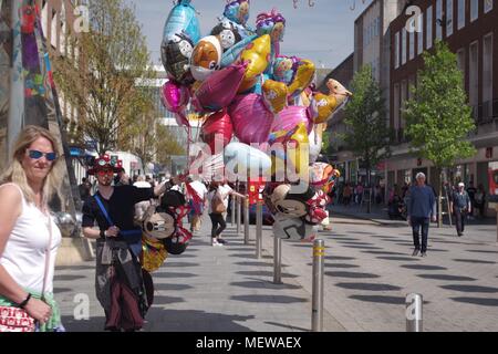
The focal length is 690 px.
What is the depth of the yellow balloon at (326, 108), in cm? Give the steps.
Edges: (318, 92), (318, 123)
Physical size ≈ 27.4 cm
Size in pixels = 123 − 92 = 31 px
Distance = focal length × physical size ÷ size in pixels = 690 × 27.4 ÷ 31 = 609.9 cm
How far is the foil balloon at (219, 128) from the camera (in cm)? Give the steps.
Edges: (202, 140), (231, 121)
Physical size ≈ 29.1 cm
Size in pixels = √((231 − 202)² + (140 − 121)²) = 35 px
Distance = focal length × physical size ÷ size in pixels = 690 × 29.1 ÷ 35 = 573.7 cm
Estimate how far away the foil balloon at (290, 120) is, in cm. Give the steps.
Edges: (273, 121), (310, 121)
Physical size ≈ 32.2 cm
Size in pixels = 310 − 273 = 37 px
Distance = focal length × physical size ÷ size in pixels = 690 × 32.2 ÷ 37 = 600.5 cm
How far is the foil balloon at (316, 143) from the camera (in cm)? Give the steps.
Edges: (317, 124), (313, 162)
Physical size ≈ 33.8 cm
Size in pixels = √((317 − 313)² + (162 − 124)²) = 38 px
Distance = focal length × physical size ÷ size in pixels = 690 × 33.8 ÷ 38 = 613.7 cm
